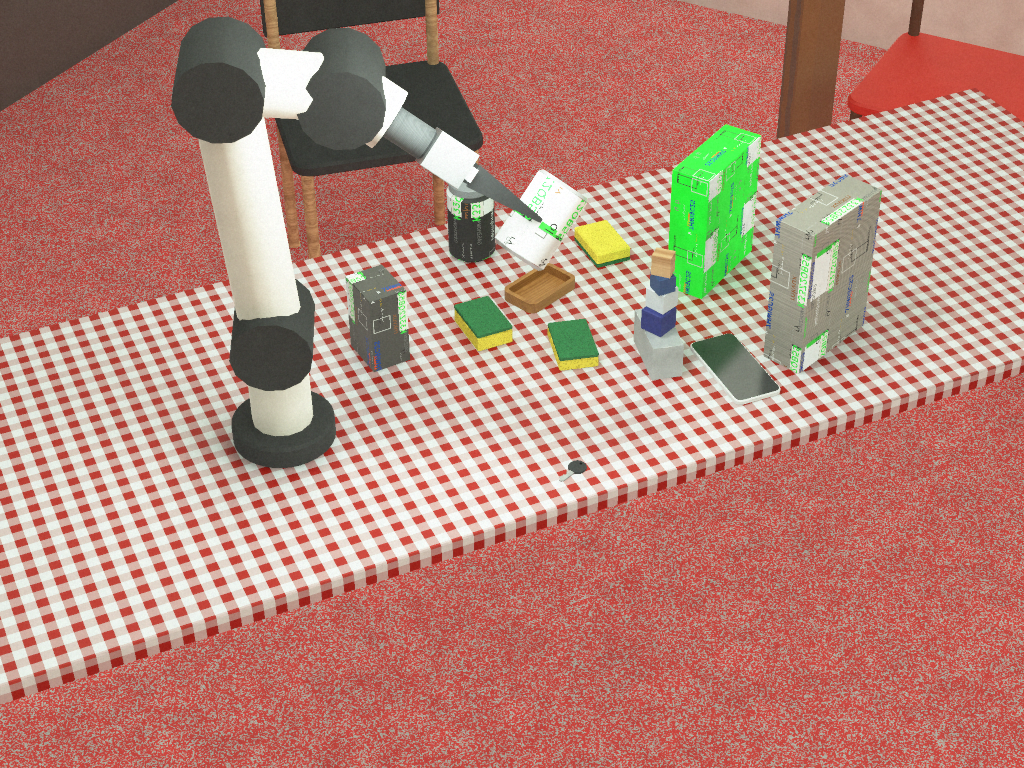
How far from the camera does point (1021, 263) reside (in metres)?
2.750

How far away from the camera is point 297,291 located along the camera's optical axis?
232.7cm

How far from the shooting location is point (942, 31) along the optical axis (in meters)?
5.180

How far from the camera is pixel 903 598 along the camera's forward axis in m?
3.480

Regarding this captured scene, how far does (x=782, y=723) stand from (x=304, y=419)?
4.202 feet

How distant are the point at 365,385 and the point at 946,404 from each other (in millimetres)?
1860

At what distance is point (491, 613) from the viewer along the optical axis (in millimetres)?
3460

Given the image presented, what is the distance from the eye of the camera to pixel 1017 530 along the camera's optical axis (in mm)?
3631

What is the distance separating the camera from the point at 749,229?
2.747 meters

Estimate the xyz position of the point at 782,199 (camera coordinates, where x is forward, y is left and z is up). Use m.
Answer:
(2.904, -0.444, 0.303)

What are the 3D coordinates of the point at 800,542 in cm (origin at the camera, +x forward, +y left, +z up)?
(361.0, -58.9, -32.4)

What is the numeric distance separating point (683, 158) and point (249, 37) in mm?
2834

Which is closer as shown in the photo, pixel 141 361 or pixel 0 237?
pixel 141 361

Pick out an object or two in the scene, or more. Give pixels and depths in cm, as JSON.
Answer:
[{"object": "block", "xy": [663, 262], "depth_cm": 245.1}, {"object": "sponge", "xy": [602, 243], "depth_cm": 276.2}]

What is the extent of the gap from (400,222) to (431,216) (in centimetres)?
8.4

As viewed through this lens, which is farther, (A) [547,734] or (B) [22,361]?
(A) [547,734]

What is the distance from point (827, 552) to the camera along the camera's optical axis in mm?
3586

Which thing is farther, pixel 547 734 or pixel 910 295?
pixel 547 734
